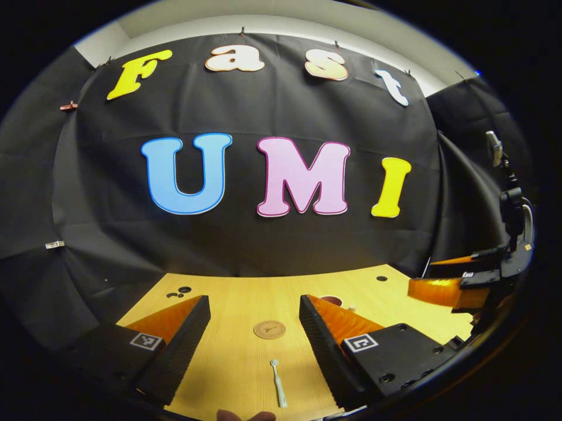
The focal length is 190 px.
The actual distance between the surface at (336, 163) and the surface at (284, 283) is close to 0.59 m.
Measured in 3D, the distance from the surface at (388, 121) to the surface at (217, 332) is 1.12 m.
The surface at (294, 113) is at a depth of 0.61 m.
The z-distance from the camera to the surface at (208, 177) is 0.60 m.
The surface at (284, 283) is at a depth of 0.75 m.
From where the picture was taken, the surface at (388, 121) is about 0.67 m away.
